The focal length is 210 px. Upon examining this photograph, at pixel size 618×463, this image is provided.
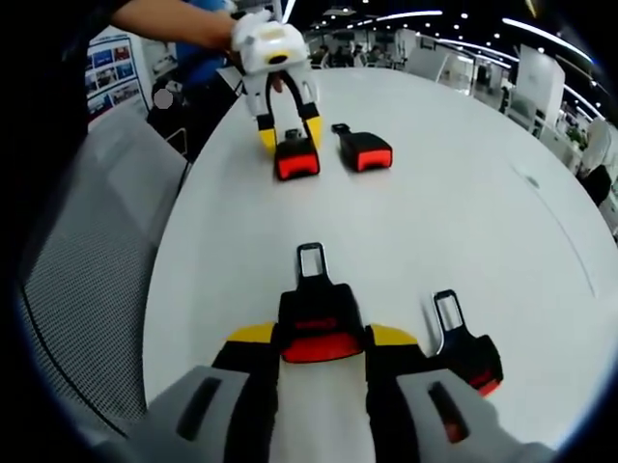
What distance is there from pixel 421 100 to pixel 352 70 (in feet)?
2.824

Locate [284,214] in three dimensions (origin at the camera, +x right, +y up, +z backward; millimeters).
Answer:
(-33, 22, -201)

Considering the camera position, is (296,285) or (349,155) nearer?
(296,285)

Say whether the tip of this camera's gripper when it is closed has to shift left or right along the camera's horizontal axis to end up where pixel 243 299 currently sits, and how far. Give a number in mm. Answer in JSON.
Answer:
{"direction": "left", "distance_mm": 62}

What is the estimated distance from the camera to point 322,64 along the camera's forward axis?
370.2 cm

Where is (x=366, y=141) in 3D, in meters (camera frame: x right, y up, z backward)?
(0.061, 0.117, -0.227)

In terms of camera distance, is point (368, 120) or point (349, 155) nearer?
point (349, 155)

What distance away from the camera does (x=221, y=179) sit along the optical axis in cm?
25.9

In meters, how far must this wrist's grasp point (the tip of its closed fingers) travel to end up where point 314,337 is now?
0.023

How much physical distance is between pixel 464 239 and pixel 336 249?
0.127m

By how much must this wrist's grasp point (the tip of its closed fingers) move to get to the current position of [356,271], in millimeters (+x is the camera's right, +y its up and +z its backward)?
(27, 34, -29)

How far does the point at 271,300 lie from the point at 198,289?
0.072 meters

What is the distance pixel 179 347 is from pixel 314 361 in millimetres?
116

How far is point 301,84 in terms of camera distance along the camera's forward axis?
0.711 ft

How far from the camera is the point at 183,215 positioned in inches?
8.75

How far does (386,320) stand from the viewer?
127 mm

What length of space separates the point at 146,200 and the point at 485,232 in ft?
1.404

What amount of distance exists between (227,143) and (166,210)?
0.602ft

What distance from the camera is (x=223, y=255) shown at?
6.96 inches

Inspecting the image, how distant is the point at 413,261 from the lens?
15.3cm

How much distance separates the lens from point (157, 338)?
0.410 feet

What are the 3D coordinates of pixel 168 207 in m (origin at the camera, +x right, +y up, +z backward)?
(-0.231, 0.044, -0.253)

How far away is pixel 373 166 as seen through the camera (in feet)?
0.735

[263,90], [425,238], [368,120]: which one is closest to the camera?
[425,238]

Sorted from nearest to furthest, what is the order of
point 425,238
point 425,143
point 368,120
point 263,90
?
point 425,238 < point 263,90 < point 425,143 < point 368,120

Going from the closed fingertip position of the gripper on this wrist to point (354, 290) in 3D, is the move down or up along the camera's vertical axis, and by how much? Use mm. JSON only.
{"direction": "up", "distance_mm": 22}

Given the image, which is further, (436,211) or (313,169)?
(313,169)
